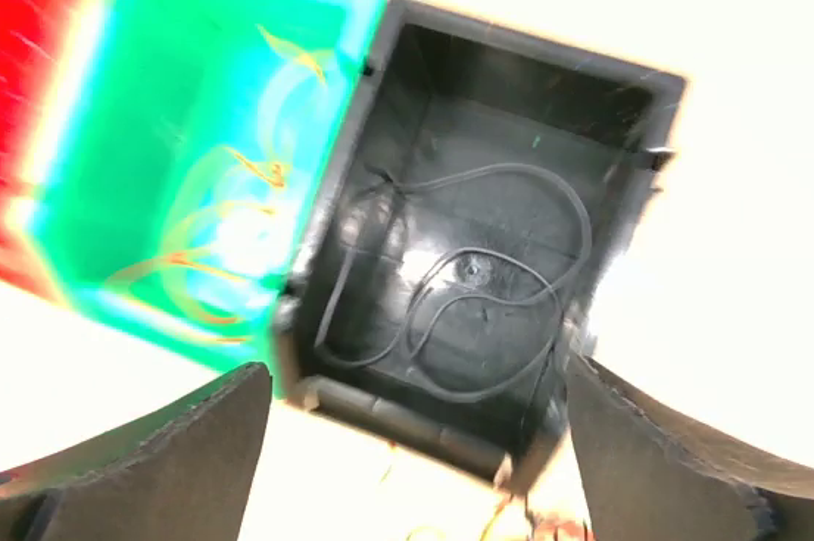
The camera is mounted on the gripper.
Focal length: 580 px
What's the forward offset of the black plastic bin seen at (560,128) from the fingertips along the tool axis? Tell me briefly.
About 18.3 cm, forward only.
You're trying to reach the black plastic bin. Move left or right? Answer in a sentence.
That's right.
